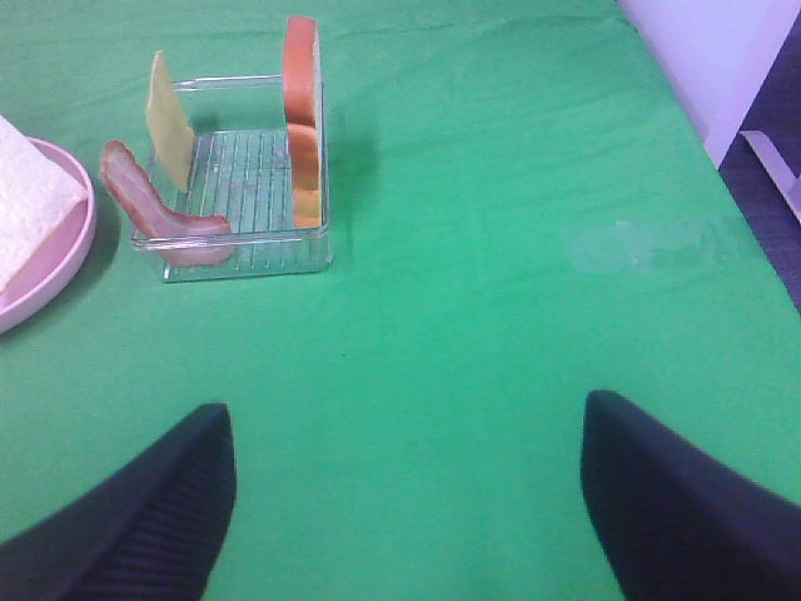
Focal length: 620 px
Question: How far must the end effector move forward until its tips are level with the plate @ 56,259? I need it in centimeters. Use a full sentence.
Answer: Along the tool axis, the plate @ 56,259 sits beyond the tool tip by 33.9 cm.

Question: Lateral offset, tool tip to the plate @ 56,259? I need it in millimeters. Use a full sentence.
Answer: The side-to-side move that centers the gripper on the plate @ 56,259 is 244 mm left.

